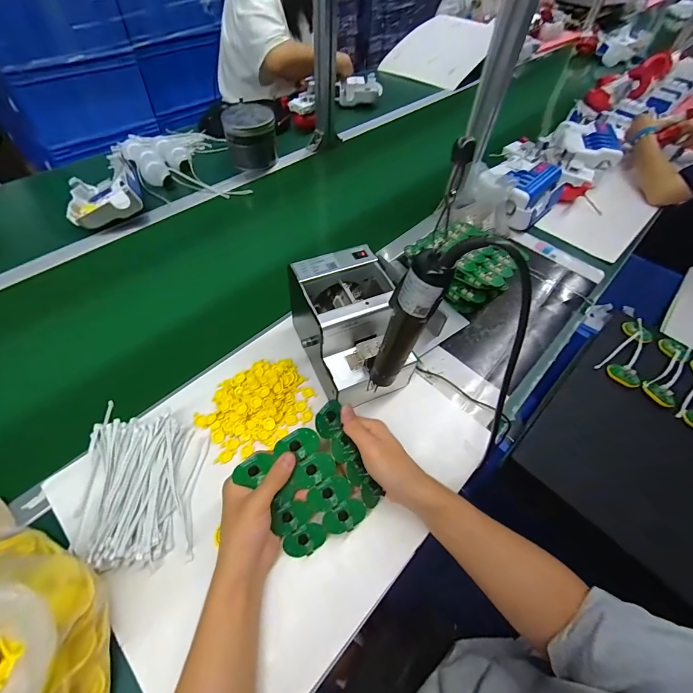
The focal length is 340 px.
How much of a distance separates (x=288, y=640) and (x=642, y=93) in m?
1.638

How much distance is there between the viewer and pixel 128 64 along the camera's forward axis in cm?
147.5

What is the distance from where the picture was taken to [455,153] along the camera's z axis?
231mm

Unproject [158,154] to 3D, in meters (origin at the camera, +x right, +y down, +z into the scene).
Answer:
(-0.466, -0.475, 0.824)

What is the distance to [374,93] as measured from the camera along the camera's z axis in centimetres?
109.8

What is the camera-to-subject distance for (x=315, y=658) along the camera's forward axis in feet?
1.158

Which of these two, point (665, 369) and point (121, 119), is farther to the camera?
point (121, 119)

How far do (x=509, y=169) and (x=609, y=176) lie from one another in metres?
0.323

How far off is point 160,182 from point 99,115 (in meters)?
1.193

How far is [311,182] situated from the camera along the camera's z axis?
100.0 centimetres

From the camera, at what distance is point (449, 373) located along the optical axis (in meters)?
0.556

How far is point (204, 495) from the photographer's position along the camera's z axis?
429 mm

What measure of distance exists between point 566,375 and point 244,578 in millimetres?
687

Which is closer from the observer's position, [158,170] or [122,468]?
[122,468]

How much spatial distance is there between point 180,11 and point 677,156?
1.999 m

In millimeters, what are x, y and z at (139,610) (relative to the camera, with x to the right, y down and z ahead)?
(-220, 279, 355)

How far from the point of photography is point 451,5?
162.7 centimetres

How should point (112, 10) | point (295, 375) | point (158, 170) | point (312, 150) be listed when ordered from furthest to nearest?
point (112, 10), point (312, 150), point (158, 170), point (295, 375)

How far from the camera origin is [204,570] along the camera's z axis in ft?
1.276

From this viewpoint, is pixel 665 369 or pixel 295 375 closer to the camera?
pixel 295 375

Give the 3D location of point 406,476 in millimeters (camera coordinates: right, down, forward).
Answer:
(68, 149, 392)

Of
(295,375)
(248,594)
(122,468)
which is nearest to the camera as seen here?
(248,594)

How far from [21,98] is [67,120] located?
152 millimetres
